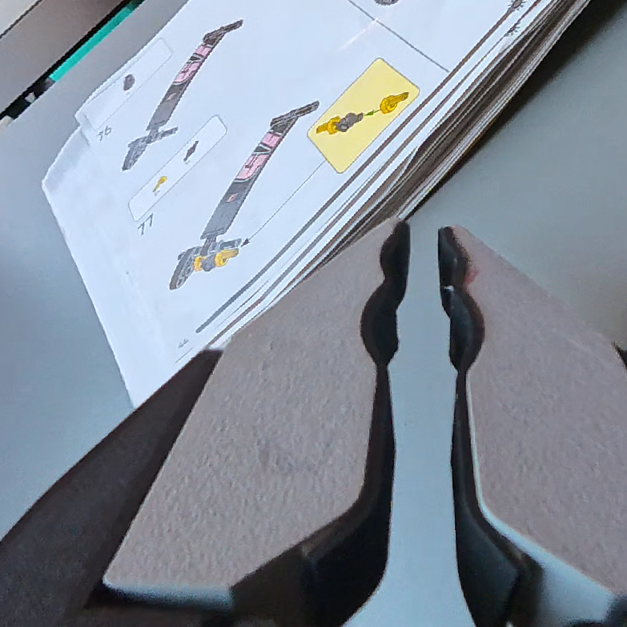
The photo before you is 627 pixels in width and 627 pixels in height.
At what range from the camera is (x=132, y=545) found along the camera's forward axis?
2.90 inches

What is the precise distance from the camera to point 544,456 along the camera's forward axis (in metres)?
0.075

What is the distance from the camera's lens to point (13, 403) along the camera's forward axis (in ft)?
0.932

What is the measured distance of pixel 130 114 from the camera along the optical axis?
12.89 inches

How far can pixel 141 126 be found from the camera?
0.317m
